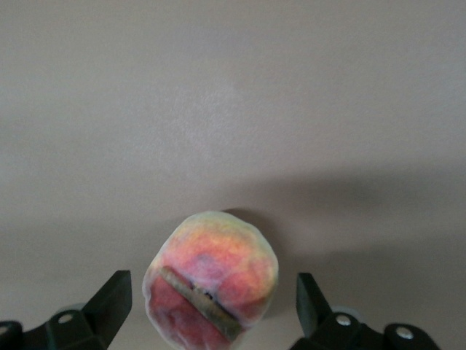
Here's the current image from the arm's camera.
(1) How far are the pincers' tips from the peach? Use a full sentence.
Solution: The peach sits 0.024 m from the gripper's fingertips.
